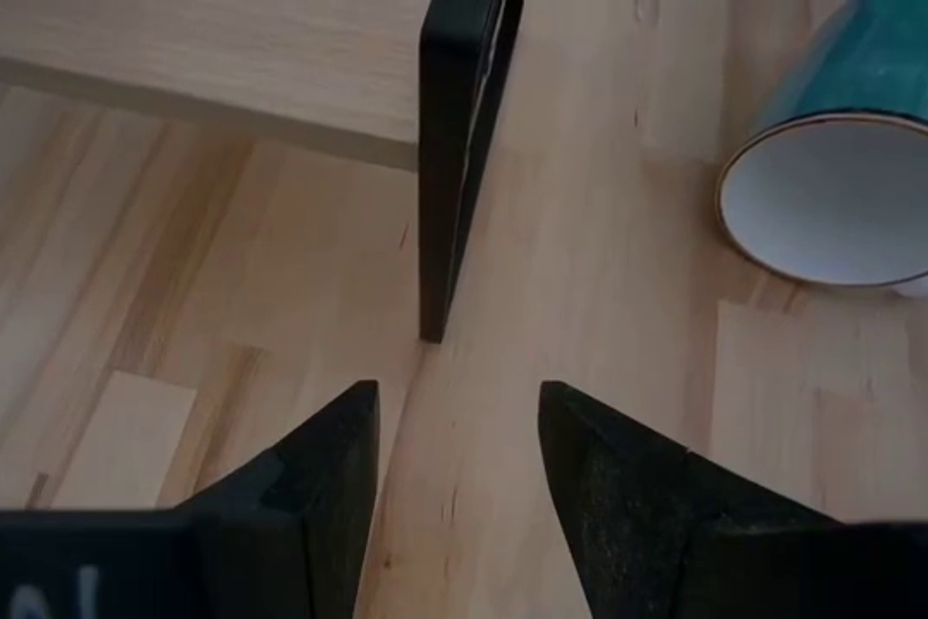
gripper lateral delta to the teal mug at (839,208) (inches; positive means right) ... 7
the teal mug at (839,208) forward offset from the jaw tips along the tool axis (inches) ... 6
